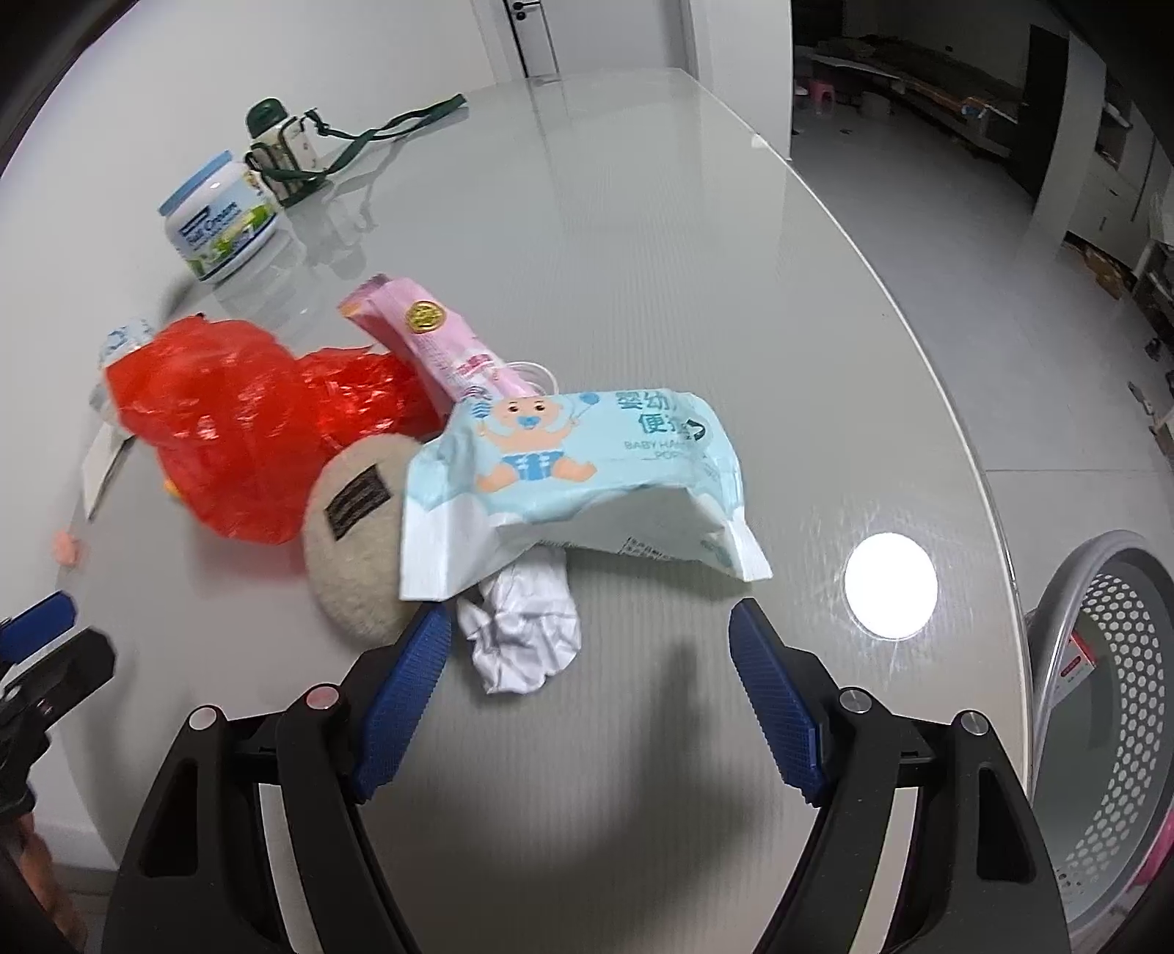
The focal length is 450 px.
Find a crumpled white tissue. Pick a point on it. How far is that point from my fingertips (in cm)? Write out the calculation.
Where the fingertips would meet: pixel (593, 624), depth ≈ 12.9 cm
Crumpled white tissue: pixel (525, 632), depth ≈ 11.9 cm
Forward = object depth − fingertip depth = 11.9 − 12.9 = -1.0 cm
Right of the fingertips ≈ -1.9 cm
Down from the fingertips ≈ -0.1 cm
Straight-line distance = √(forward² + right² + down²) = √((-1.0)² + (-1.9)² + (-0.1)²) = 2.1 cm
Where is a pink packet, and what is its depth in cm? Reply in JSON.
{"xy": [434, 338], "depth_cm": 14.6}
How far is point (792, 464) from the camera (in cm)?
15.6
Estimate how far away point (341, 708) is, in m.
0.07
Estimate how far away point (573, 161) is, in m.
0.31
